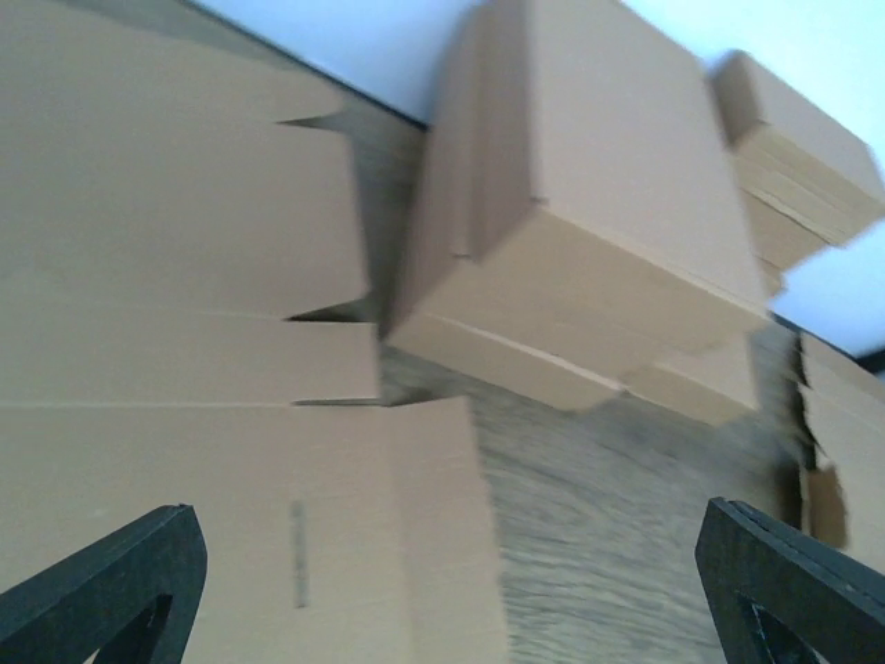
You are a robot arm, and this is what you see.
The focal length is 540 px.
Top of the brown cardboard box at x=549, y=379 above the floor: 5.6 centimeters
